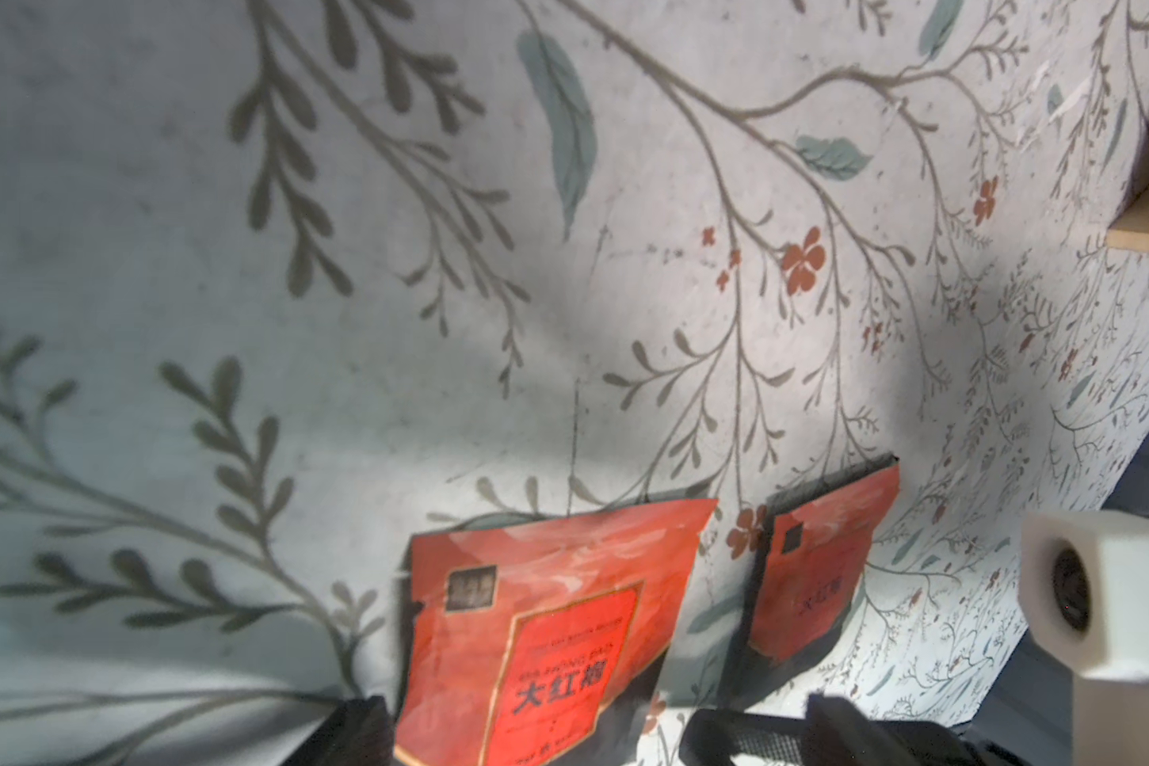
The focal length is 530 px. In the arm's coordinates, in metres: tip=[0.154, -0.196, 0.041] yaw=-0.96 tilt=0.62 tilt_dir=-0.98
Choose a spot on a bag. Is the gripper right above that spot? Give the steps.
Bag: at (545, 603)
Where the gripper would land: (520, 628)
Offset right in the picture ≈ 0.006 m
Offset up in the picture ≈ 0.003 m
Picture right, in the arm's axes = (cos(yaw), sin(yaw)) = (cos(-0.96), sin(-0.96)) = (0.574, -0.819)
Picture up, in the arm's axes = (-sin(yaw), cos(yaw)) = (0.819, 0.574)
Move = offset right · picture right + offset up · picture up = 0.006 · (0.574, -0.819) + 0.003 · (0.819, 0.574) = (0.006, -0.003) m
Goal = tip + move = (0.154, -0.196) + (0.006, -0.003) = (0.160, -0.199) m
Length of the move = √(0.006² + (-0.003)²) = 0.007 m
Lined up (within 0.02 m)? 0.007 < 0.02, so yes
